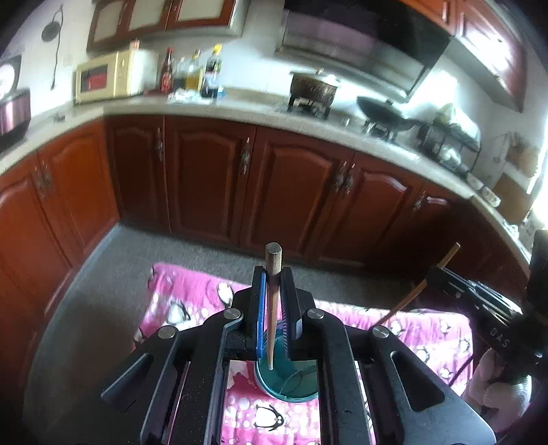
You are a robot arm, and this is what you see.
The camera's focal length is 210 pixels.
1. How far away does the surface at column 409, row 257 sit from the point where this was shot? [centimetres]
108.0 centimetres.
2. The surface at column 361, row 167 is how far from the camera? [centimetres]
80.2 centimetres.
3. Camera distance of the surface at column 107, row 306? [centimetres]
73.7 centimetres.
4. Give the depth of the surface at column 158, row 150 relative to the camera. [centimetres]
81.5 centimetres.
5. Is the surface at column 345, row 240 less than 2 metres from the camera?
Yes.
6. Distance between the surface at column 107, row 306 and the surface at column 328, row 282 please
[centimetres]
121.3 centimetres.
